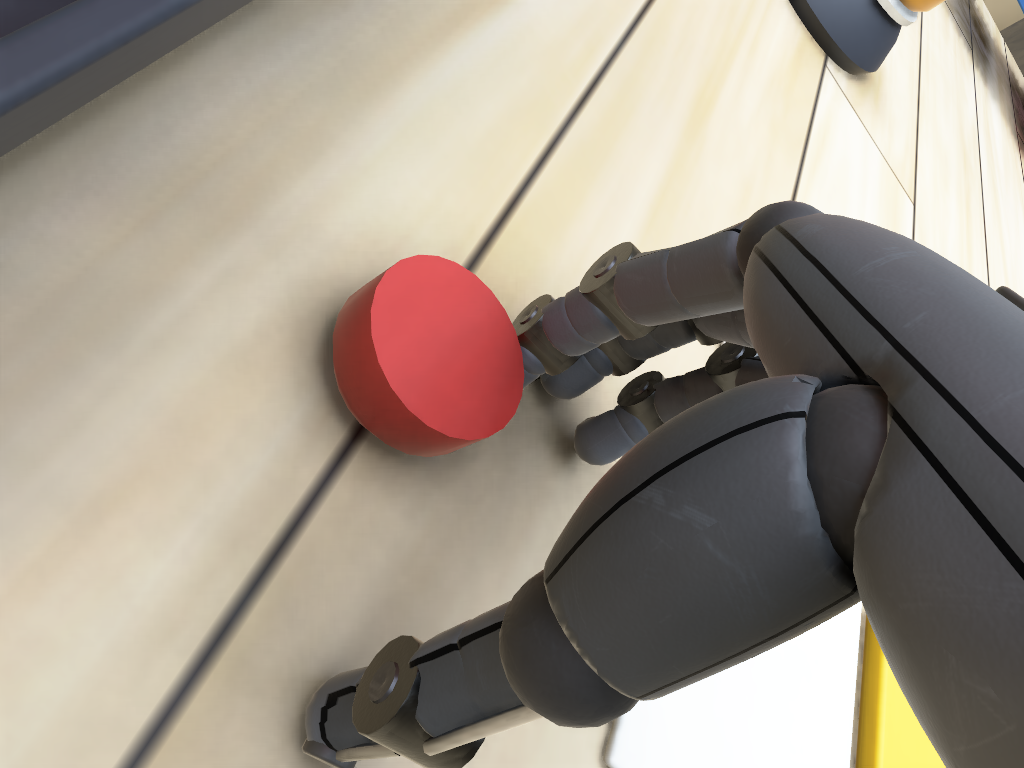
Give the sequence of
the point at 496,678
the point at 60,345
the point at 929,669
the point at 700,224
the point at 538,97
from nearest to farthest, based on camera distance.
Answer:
the point at 929,669
the point at 496,678
the point at 60,345
the point at 538,97
the point at 700,224

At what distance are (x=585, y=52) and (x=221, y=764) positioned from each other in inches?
8.74

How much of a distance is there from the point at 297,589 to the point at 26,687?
0.132 ft

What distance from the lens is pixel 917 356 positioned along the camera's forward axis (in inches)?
3.02

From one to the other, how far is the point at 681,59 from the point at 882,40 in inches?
8.19

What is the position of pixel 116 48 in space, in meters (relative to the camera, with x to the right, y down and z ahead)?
(-0.050, -0.042, 0.103)

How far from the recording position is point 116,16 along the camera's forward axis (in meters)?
0.103

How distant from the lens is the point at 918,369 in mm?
75

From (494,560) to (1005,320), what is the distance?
0.109 m

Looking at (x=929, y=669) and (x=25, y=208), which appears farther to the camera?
(x=25, y=208)

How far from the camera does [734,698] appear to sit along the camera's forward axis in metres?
0.201

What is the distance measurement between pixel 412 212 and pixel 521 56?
0.079 meters

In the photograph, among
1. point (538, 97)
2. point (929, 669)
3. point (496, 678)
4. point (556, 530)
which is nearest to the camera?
point (929, 669)

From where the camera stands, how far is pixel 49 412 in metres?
0.116

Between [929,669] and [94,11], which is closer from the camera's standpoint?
[929,669]

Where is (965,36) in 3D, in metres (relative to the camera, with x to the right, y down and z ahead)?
(0.442, -0.339, 0.801)

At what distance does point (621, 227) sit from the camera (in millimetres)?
240

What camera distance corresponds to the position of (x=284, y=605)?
131mm

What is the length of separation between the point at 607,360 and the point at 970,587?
12.3 centimetres

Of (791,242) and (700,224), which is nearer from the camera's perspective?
(791,242)

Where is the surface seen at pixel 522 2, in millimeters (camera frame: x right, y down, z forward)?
(3, -112, 242)

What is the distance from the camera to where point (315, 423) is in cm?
14.6

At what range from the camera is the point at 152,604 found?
118 millimetres
